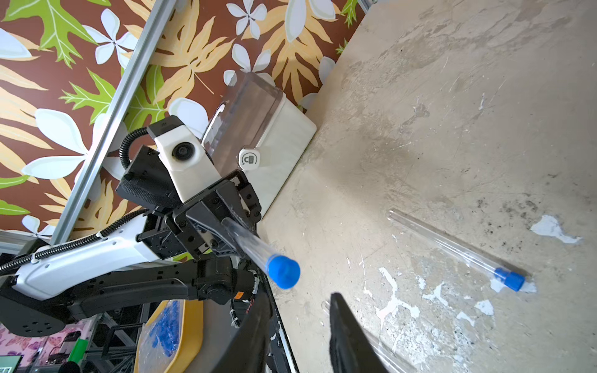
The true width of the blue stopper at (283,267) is 0.8 in.
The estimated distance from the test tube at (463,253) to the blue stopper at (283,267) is 9.7 in.
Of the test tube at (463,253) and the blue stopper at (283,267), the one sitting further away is the test tube.
